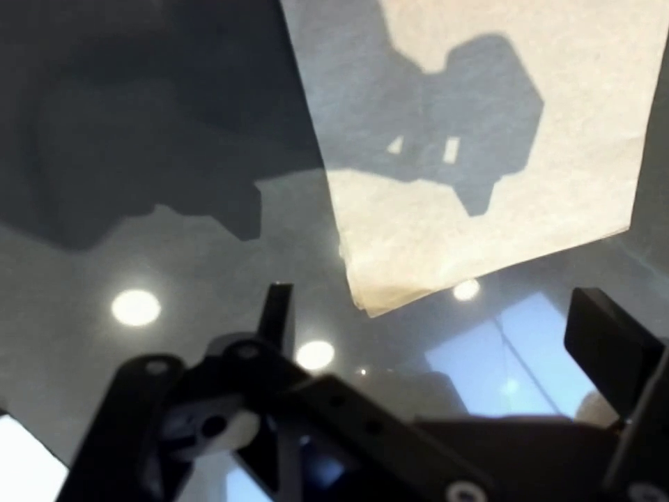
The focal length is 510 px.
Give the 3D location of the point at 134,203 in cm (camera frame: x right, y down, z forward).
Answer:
(-7.0, -1.6, 18.0)

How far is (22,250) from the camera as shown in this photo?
0.592 ft

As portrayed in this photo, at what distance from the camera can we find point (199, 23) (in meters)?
0.154

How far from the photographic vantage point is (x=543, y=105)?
0.633ft

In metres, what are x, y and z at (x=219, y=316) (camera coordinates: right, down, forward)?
(-0.048, 0.028, 0.215)

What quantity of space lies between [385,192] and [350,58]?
53mm

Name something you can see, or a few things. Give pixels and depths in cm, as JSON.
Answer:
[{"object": "napkin", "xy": [583, 153], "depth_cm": 20.9}]

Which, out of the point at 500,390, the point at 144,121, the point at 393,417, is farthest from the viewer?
the point at 500,390

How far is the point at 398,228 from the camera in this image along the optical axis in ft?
0.689

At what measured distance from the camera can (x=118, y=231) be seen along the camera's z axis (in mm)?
184

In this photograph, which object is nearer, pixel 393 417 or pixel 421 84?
pixel 393 417

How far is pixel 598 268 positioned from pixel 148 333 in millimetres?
211

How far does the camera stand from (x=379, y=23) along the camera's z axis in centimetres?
16.5

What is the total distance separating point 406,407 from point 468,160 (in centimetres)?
14.4

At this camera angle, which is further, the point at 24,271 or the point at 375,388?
the point at 375,388

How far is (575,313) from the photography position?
0.157 metres

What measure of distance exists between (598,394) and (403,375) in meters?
0.137

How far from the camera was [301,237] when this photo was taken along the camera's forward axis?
0.664 ft
